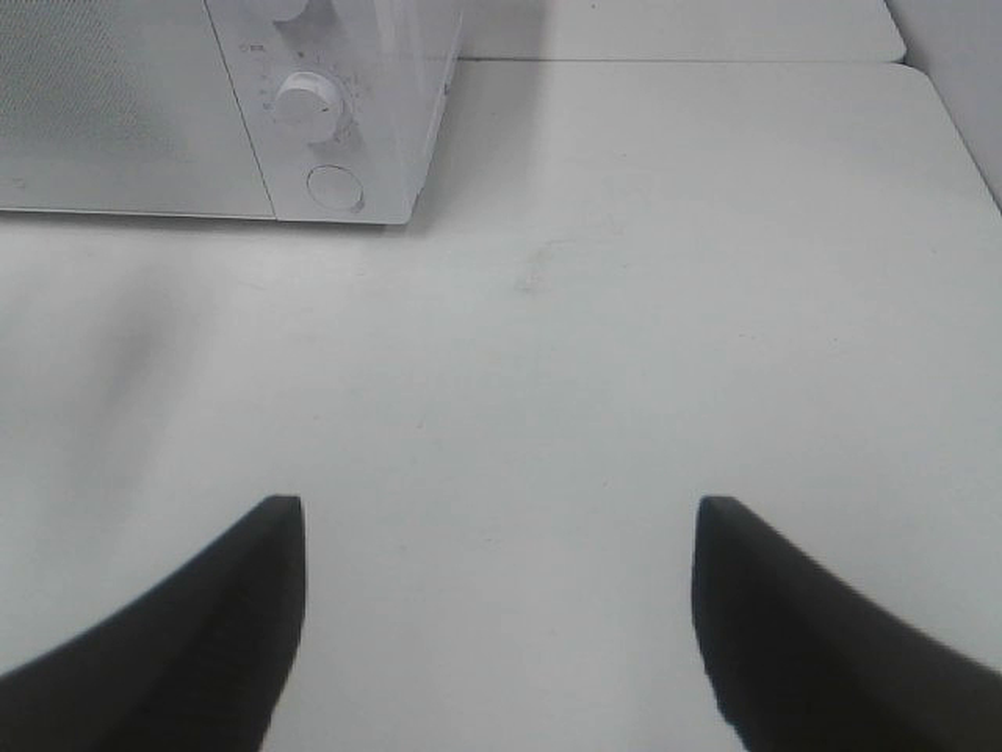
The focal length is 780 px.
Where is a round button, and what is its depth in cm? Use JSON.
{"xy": [335, 188], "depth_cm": 50.8}
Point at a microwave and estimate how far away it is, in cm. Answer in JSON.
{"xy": [293, 110], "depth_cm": 44.9}
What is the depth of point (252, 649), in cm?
9.5
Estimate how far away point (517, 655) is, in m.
0.344
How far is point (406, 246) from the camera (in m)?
0.535
